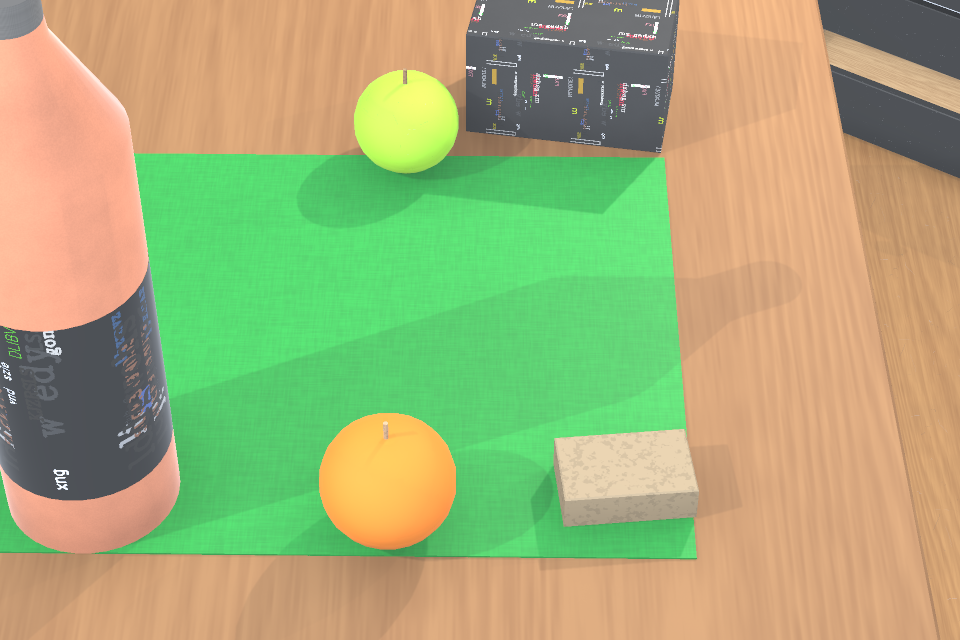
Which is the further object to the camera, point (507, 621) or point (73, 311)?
point (507, 621)

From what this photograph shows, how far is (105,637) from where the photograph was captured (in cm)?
102.9

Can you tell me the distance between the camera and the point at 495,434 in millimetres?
1125

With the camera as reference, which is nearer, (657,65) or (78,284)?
(78,284)

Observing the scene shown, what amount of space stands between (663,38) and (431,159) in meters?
0.154

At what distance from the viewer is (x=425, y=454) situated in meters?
1.036

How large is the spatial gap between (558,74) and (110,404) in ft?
1.280

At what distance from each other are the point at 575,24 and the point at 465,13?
0.151 meters

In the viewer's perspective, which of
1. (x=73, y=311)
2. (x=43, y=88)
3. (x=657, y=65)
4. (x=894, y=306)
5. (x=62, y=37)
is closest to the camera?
(x=43, y=88)

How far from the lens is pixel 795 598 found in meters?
1.047

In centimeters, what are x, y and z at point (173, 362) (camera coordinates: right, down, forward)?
(-16.7, 2.3, 116.3)

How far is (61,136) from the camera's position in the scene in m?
0.903

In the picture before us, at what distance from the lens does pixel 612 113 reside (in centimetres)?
127.8

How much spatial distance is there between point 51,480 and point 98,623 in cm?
7.3

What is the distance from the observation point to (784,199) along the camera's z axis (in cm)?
126.3

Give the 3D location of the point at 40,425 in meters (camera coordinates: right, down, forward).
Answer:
(-0.206, 0.050, 1.002)

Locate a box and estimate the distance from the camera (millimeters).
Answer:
[572, 70], 1261 millimeters

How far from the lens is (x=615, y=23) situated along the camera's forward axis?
126.4 cm
